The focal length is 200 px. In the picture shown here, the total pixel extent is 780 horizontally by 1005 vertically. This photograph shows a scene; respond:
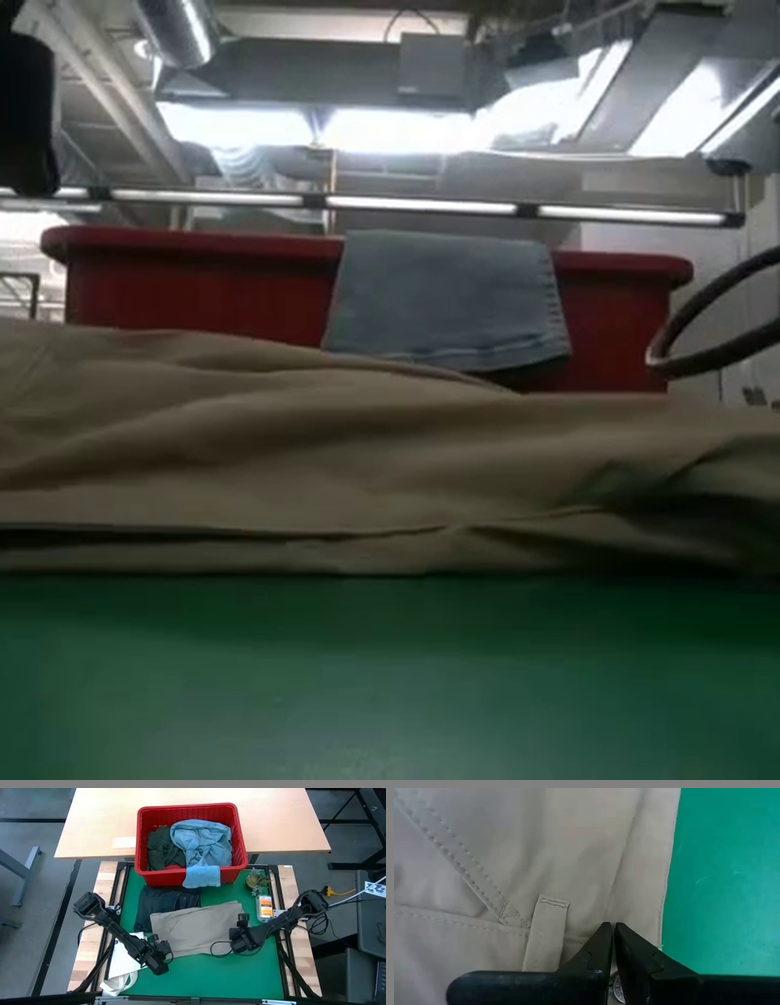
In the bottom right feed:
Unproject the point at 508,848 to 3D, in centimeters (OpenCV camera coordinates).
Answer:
(-4.3, -2.7, 10.4)

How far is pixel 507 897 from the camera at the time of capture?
0.104 m

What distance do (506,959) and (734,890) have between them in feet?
0.470

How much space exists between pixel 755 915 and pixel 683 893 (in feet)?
0.157

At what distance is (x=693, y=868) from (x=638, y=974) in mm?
89

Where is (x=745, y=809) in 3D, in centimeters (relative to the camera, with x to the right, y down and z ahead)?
(10.0, -5.7, 12.3)

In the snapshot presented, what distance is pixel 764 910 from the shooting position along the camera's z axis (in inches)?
4.81

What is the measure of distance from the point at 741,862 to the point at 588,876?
0.322 ft

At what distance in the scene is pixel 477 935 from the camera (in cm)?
10.1

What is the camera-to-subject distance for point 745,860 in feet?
0.402

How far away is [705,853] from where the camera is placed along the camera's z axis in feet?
0.404

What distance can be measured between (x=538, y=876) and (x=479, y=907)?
3.5 cm

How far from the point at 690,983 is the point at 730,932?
0.366 feet

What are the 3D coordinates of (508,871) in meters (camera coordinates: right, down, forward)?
(-0.043, -0.015, 0.104)

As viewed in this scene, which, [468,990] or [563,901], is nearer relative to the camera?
[468,990]

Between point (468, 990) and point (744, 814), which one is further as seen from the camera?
point (744, 814)

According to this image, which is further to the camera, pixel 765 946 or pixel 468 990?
pixel 765 946

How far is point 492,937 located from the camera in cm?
10.2

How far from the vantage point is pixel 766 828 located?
12.2 cm

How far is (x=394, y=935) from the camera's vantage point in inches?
3.75

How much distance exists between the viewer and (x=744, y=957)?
0.122 meters
